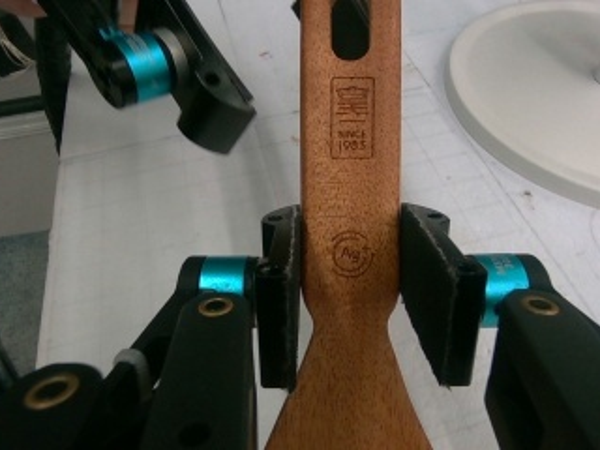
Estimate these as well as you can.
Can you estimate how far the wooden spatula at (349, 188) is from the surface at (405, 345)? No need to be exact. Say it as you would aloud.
Eleven centimetres
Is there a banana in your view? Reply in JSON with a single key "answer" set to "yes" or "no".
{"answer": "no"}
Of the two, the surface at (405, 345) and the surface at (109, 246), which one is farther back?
The surface at (109, 246)
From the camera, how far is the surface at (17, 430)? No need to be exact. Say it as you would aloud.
Five centimetres
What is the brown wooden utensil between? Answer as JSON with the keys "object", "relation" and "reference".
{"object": "brown wooden utensil", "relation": "between", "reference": "your two black gripper fingers"}
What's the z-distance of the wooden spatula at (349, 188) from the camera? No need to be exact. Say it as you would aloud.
Nine centimetres
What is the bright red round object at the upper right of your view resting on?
The round object at the upper right is white or pale grey, not red, and it rests on the white tabletop.
